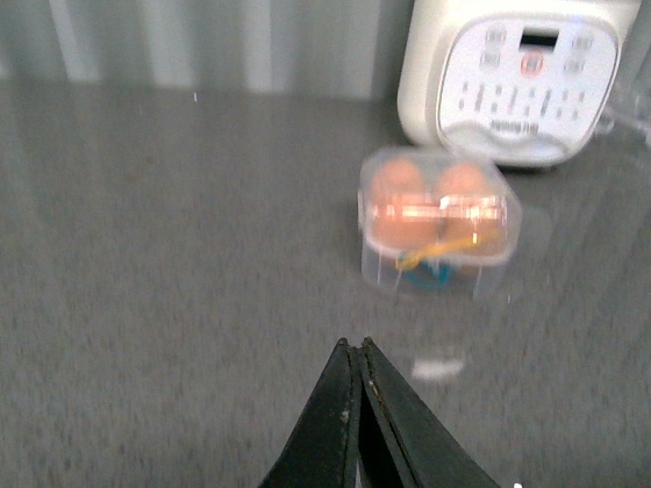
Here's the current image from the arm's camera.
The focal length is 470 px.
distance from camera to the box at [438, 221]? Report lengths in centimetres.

I'd say 29.4 centimetres.

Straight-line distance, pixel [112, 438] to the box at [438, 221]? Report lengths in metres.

0.216 metres or so.

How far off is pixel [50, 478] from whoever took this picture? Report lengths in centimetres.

Estimated at 18.5 centimetres.

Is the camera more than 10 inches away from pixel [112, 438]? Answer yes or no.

no

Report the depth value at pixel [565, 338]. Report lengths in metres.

Its depth is about 0.282 metres.

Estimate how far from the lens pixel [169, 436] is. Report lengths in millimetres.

About 205 millimetres from the camera.

